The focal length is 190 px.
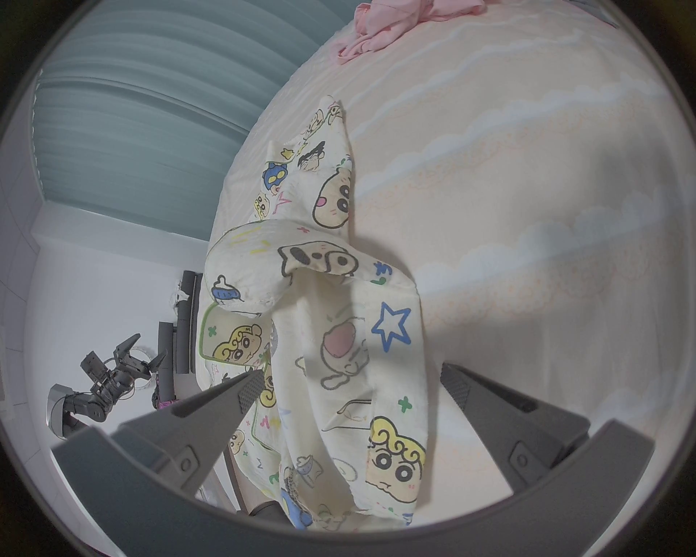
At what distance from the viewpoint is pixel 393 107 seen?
124 millimetres

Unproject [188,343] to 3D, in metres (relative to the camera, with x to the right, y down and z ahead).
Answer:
(-1.763, 0.716, 1.625)

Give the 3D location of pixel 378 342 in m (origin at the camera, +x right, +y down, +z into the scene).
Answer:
(0.018, 0.036, 0.103)

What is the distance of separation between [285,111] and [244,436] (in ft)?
2.426

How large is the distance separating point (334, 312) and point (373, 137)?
14.4 cm

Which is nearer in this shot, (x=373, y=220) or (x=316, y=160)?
(x=373, y=220)

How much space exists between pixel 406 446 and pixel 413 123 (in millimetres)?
201

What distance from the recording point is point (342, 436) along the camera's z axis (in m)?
0.093

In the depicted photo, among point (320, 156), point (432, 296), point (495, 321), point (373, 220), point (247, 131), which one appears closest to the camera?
point (495, 321)

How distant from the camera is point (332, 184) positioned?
0.130 metres

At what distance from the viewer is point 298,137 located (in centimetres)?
24.9

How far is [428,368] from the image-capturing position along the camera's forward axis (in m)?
0.080

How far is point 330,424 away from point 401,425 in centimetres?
4.2

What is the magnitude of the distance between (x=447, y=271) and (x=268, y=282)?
0.280 feet

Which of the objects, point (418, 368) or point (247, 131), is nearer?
point (418, 368)

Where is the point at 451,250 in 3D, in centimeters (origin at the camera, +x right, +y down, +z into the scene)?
(4.8, -1.3, 8.0)

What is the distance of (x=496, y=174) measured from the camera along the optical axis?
68mm

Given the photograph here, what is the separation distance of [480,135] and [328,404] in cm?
18.0

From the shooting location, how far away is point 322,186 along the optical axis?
13.1cm

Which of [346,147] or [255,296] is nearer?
[255,296]

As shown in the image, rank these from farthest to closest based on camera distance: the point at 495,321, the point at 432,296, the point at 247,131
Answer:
the point at 247,131, the point at 432,296, the point at 495,321

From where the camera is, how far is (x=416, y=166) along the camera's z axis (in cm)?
10.1

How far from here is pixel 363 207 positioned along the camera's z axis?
12.5cm
